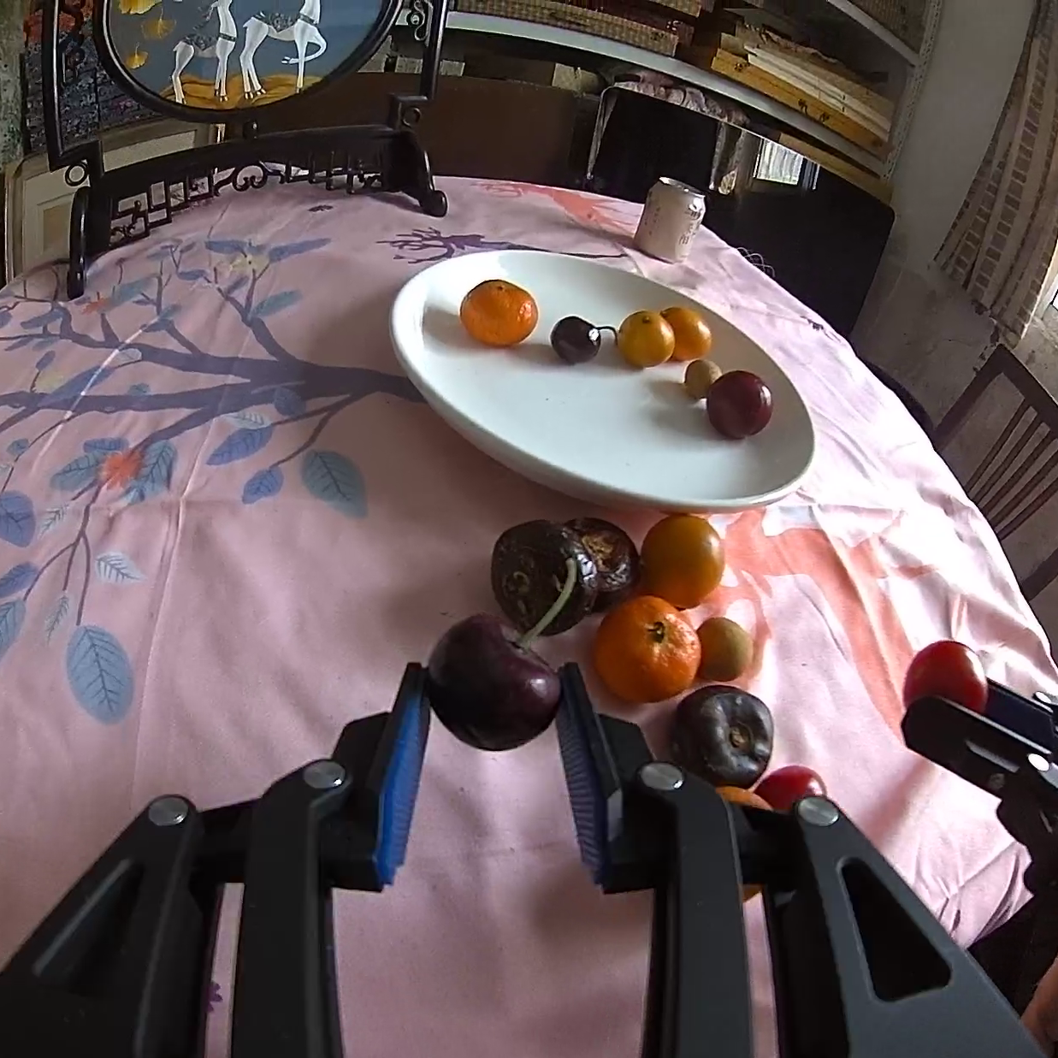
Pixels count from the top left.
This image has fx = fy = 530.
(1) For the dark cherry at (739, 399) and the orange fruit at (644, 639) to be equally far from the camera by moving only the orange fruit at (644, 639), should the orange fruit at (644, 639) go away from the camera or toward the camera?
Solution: away from the camera
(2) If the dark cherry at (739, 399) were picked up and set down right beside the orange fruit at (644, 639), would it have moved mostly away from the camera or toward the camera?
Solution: toward the camera
